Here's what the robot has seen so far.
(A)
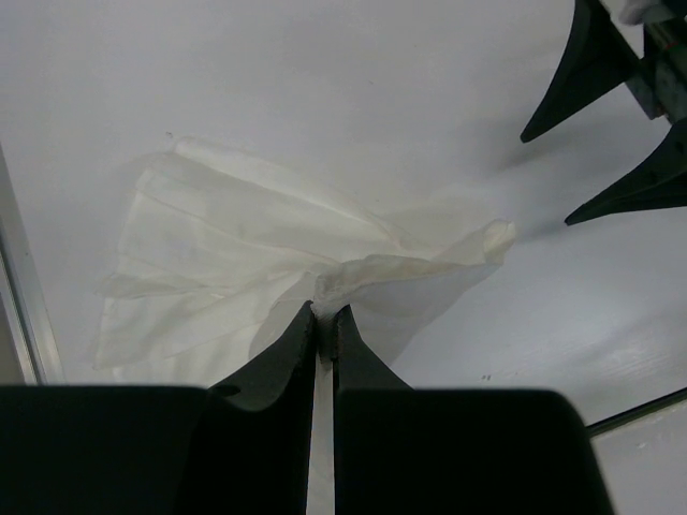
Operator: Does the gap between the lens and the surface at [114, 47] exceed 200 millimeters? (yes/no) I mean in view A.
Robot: Yes
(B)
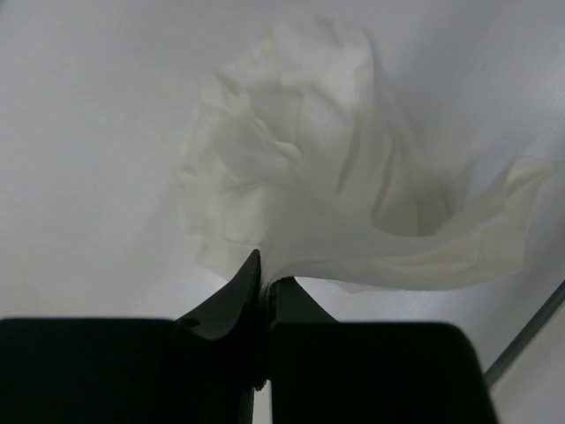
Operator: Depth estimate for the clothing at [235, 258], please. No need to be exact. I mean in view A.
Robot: I'd say 416 millimeters.
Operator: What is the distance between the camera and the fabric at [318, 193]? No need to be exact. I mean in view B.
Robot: Maybe 382 millimeters.
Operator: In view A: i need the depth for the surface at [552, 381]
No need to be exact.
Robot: It's about 438 millimeters away.
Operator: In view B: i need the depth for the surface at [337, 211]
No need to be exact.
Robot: The camera is 376 millimeters from the surface at [337, 211].
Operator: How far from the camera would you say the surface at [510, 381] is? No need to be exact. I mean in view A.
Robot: About 433 millimeters from the camera.
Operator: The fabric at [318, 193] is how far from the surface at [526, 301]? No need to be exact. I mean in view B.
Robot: Close to 252 millimeters.
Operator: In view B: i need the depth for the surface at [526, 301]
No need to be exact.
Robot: 369 millimeters from the camera.
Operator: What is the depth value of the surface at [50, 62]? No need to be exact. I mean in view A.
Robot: 415 millimeters or so.
